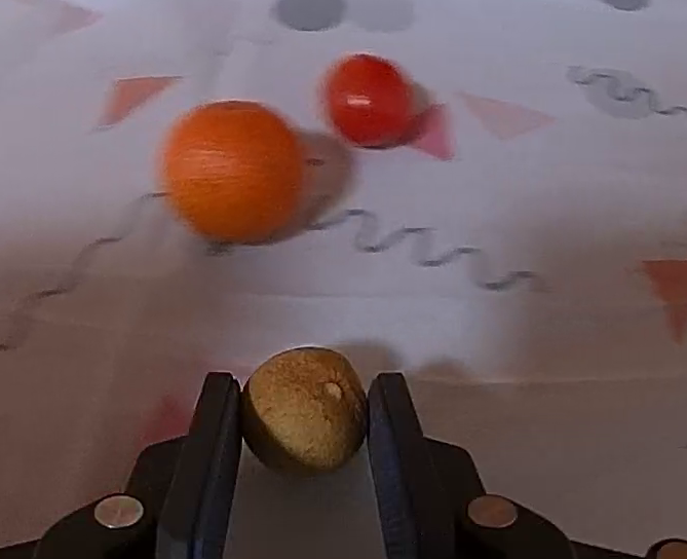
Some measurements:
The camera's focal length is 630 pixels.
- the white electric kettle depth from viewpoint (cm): Not in the image
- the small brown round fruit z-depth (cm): 11.1
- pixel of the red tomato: x=369, y=99
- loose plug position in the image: Loose plug not visible
